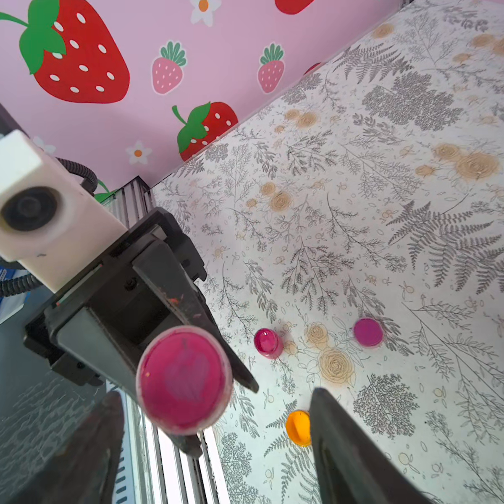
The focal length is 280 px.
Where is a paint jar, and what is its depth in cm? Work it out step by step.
Pixel: (183, 379)
Opposite edges: (143, 409), (224, 352)
Size in the image = sqrt((224 - 143)**2 + (409 - 352)**2) = 99 px
Real size ~ 3.2 cm
Depth = focal length * real size / size in the image = 280 * 3.2 / 99 = 9.1 cm
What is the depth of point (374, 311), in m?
0.353
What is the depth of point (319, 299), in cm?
39.0
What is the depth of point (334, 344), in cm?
35.6
